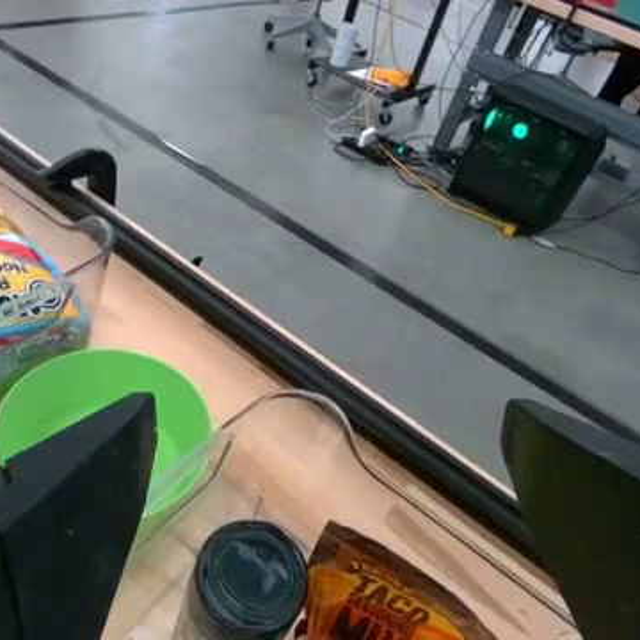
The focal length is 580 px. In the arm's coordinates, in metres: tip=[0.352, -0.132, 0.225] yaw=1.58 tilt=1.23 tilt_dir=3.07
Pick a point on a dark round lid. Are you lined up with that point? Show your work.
Dark round lid: pixel (253, 573)
Where the gripper would land, going straight down: below the image
Offset right in the image ≈ 0.007 m
Offset up in the image ≈ 0.034 m
Image right, in the arm's axes = (cos(yaw), sin(yaw)) = (cos(1.58), sin(1.58)) = (-0.009, 1.000)
Image up, in the arm's axes = (-sin(yaw), cos(yaw)) = (-1.000, -0.009)
Move = offset right × image right + offset up × image up = 0.007 × (-0.009, 1.000) + 0.034 × (-1.000, -0.009) = (-0.034, 0.007) m
Goal = tip + move = (0.352, -0.132) + (-0.034, 0.007) = (0.318, -0.125) m
Distance to move = √((-0.034)² + 0.007²) = 0.035 m
Lined up (within 0.02 m)? 0.035 ≥ 0.02, so no
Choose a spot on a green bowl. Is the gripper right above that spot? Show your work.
Green bowl: pixel (84, 381)
Where the gripper would land, going straight down: below the image
Offset right in the image ≈ -0.093 m
Offset up in the image ≈ 0.183 m
Image right, in the arm's axes = (cos(yaw), sin(yaw)) = (cos(1.58), sin(1.58)) = (-0.009, 1.000)
Image up, in the arm's axes = (-sin(yaw), cos(yaw)) = (-1.000, -0.009)
Move = offset right × image right + offset up × image up = -0.093 × (-0.009, 1.000) + 0.183 × (-1.000, -0.009) = (-0.182, -0.095) m
Goal = tip + move = (0.352, -0.132) + (-0.182, -0.095) = (0.170, -0.227) m
Distance to move = √((-0.182)² + (-0.095)²) = 0.205 m
Lined up (within 0.02 m)? 0.205 ≥ 0.02, so no
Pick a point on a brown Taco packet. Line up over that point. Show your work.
Brown Taco packet: pixel (386, 592)
Where the gripper would land, going straight down: below the image
Offset right in the image ≈ 0.069 m
Offset up in the image ≈ 0.041 m
Image right, in the arm's axes = (cos(yaw), sin(yaw)) = (cos(1.58), sin(1.58)) = (-0.009, 1.000)
Image up, in the arm's axes = (-sin(yaw), cos(yaw)) = (-1.000, -0.009)
Move = offset right × image right + offset up × image up = 0.069 × (-0.009, 1.000) + 0.041 × (-1.000, -0.009) = (-0.042, 0.069) m
Goal = tip + move = (0.352, -0.132) + (-0.042, 0.069) = (0.310, -0.063) m
Distance to move = √((-0.042)² + 0.069²) = 0.081 m
Lined up to begin with (within 0.02 m)? 0.081 ≥ 0.02, so no
